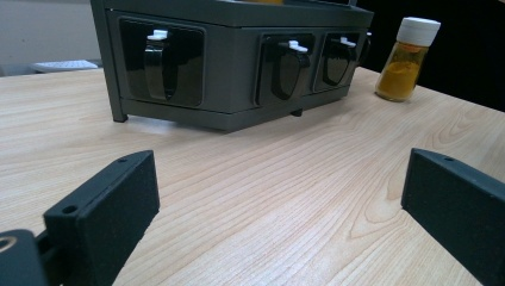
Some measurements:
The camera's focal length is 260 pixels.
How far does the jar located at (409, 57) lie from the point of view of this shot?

48.2cm

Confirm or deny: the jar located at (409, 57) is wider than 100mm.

no

